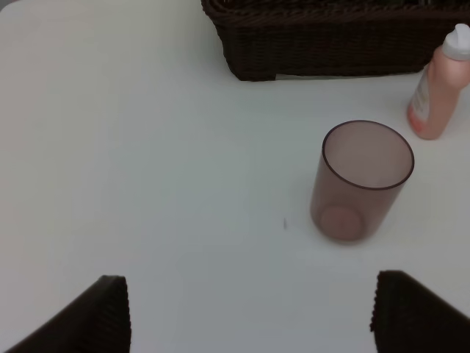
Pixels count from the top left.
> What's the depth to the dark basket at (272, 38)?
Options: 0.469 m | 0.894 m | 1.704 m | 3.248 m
0.469 m
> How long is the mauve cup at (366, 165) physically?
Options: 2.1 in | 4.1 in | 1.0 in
4.1 in
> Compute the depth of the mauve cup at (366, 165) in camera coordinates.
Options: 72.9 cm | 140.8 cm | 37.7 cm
37.7 cm
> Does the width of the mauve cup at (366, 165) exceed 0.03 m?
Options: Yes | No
Yes
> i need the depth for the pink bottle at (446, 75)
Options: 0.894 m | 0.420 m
0.420 m
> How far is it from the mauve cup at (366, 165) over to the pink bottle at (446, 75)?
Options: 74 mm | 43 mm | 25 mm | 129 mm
129 mm
